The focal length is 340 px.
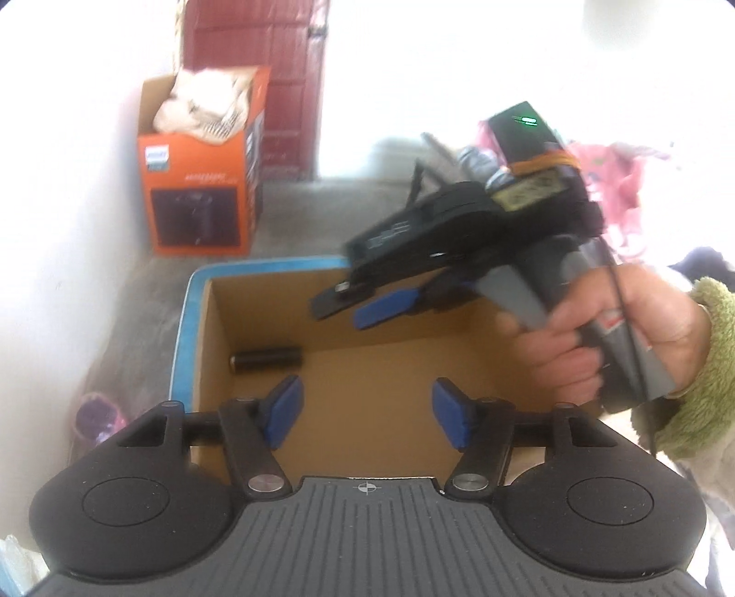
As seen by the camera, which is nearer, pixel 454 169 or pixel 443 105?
pixel 454 169

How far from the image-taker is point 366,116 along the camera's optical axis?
1785mm

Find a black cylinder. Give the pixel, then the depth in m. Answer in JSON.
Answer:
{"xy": [267, 361], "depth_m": 0.345}

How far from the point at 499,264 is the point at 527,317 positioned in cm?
3.6

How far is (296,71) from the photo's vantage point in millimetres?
1522

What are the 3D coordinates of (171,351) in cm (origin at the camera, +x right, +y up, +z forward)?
(-58.8, -14.5, 89.7)

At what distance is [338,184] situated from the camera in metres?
1.97

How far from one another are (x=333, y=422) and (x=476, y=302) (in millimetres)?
229

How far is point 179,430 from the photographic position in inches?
3.02

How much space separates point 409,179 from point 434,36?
3.102ft

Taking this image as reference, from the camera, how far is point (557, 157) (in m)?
0.16

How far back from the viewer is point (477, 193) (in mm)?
161

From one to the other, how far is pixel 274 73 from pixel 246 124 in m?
0.80

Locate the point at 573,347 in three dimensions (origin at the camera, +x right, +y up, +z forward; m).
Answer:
(0.120, -0.027, 0.176)

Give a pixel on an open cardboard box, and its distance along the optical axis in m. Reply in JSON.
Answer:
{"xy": [368, 381], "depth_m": 0.354}

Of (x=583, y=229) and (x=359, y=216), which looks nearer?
(x=583, y=229)

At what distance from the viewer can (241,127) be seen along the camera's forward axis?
983 millimetres

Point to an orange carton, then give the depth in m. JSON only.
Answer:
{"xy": [198, 193], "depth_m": 1.105}

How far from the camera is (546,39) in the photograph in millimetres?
1567

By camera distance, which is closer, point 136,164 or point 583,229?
point 583,229
